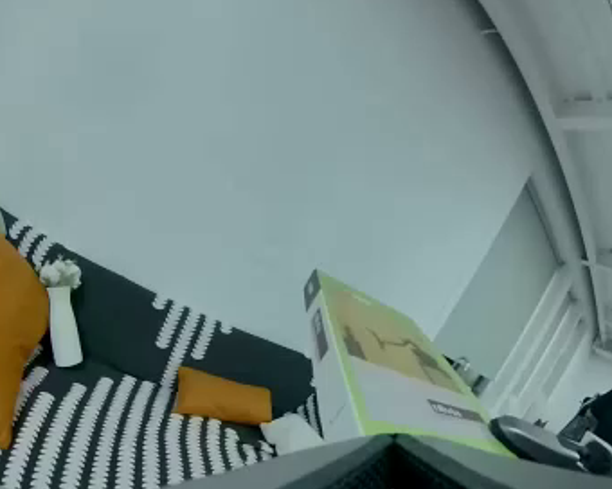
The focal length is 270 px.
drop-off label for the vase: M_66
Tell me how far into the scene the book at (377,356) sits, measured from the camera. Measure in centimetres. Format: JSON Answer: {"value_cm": 20.4}
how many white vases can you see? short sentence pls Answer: There is one white vase.
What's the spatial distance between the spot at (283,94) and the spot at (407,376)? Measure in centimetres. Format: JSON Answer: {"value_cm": 115.0}
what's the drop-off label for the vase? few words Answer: Label M_66
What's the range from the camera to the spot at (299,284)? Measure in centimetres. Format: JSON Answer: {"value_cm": 120.7}
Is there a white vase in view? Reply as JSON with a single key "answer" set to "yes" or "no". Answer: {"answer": "yes"}
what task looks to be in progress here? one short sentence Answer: It's not certain, but the gripper seems to be near a green-edged box or book, maybe to pick it up.
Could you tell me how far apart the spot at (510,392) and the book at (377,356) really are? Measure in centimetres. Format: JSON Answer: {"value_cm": 318.6}
